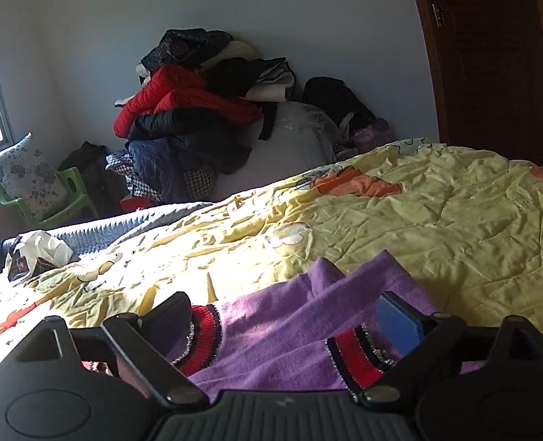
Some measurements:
the spot at pixel [346, 225] z distance from camera (meters): 0.4
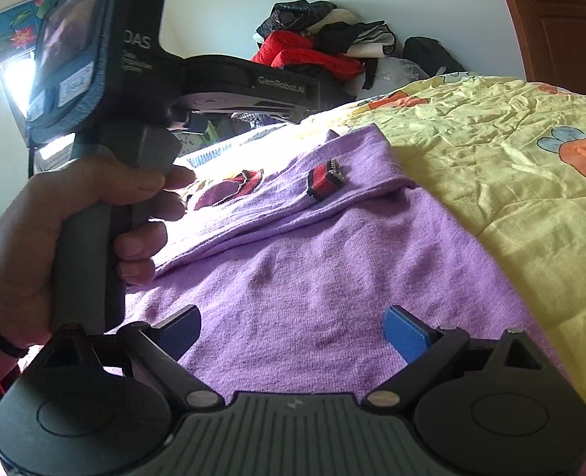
the spot at pixel [469, 200] z distance from camera (meters): 0.2
